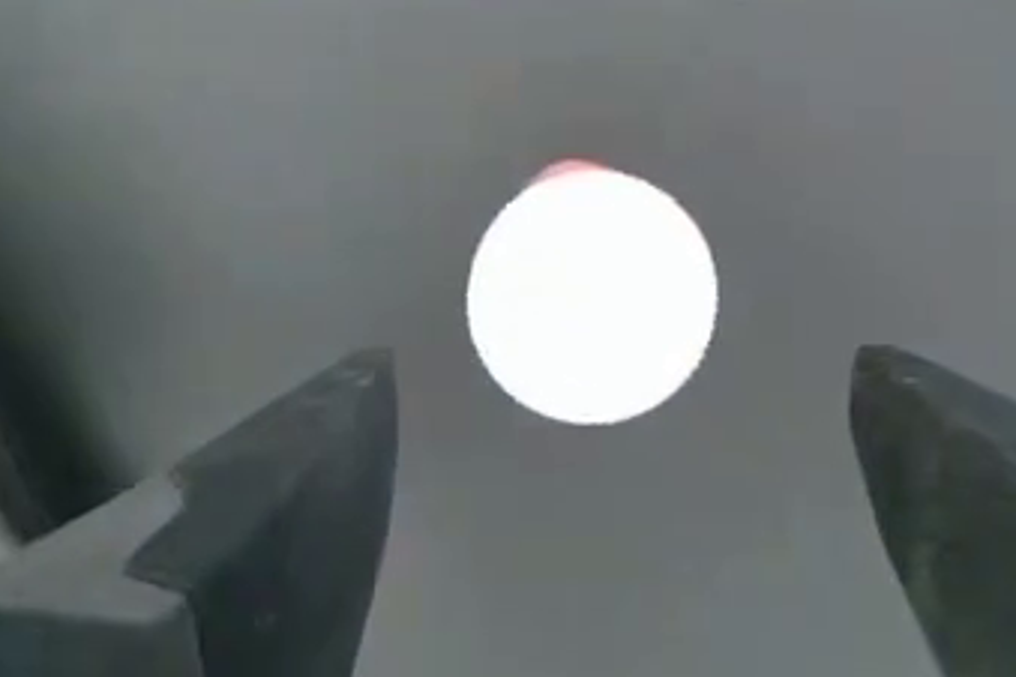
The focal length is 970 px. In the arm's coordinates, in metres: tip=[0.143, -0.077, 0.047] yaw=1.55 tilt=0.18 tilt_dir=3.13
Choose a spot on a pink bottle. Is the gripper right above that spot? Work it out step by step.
Pink bottle: pixel (594, 292)
Spot straight below the gripper: (616, 390)
Gap right in the image ≈ -0.003 m
Gap up in the image ≈ 0.013 m
Image right, in the arm's axes = (cos(yaw), sin(yaw)) = (cos(1.55), sin(1.55)) = (0.021, 1.000)
Image up, in the arm's axes = (-sin(yaw), cos(yaw)) = (-1.000, 0.021)
Move = gap right × image right + gap up × image up = -0.003 × (0.021, 1.000) + 0.013 × (-1.000, 0.021) = (-0.013, -0.003) m
Goal = tip + move = (0.143, -0.077) + (-0.013, -0.003) = (0.130, -0.080) m
Length of the move = √((-0.013)² + (-0.003)²) = 0.013 m
Lined up (within 0.02 m)? 0.013 < 0.02, so yes
